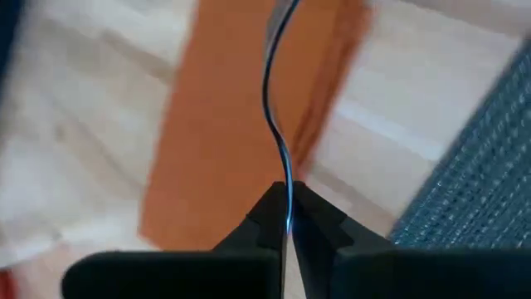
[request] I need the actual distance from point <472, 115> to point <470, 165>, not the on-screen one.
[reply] Approximately 2.7 cm
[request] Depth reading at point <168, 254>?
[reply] Approximately 3.6 cm
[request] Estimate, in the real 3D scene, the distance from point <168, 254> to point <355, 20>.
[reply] Approximately 17.9 cm
